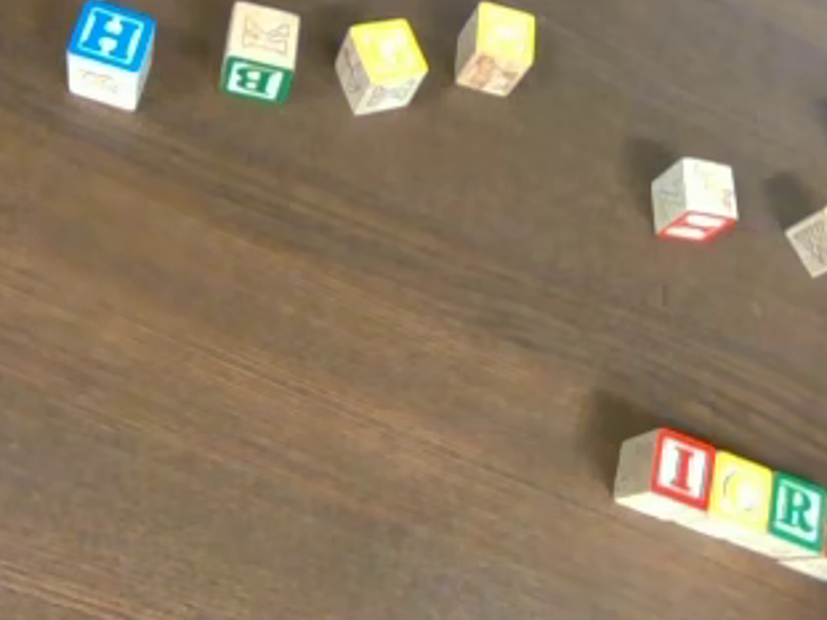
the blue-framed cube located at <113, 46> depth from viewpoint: 14.2 inches
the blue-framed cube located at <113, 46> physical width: 1.3 inches
